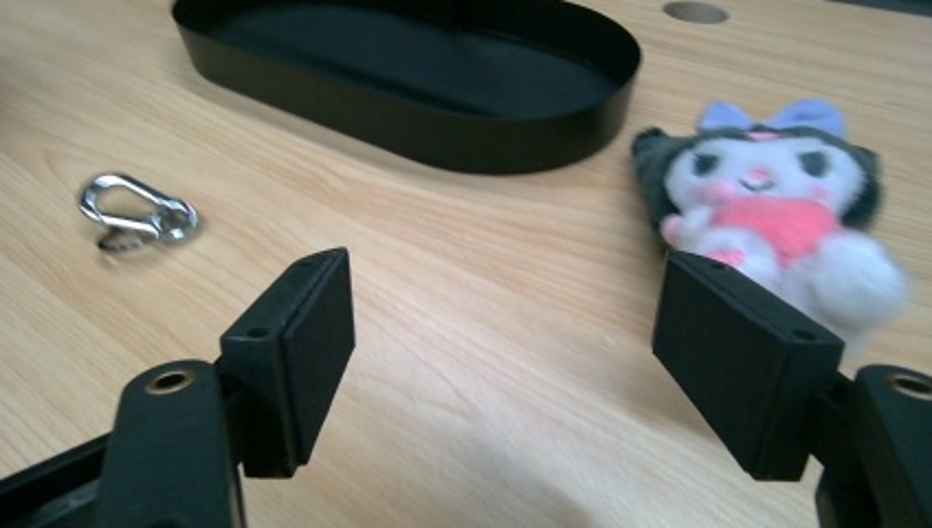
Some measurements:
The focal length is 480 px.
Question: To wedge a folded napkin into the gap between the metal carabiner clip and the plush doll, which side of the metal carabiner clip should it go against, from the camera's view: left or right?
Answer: right

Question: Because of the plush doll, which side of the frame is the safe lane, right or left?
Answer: left

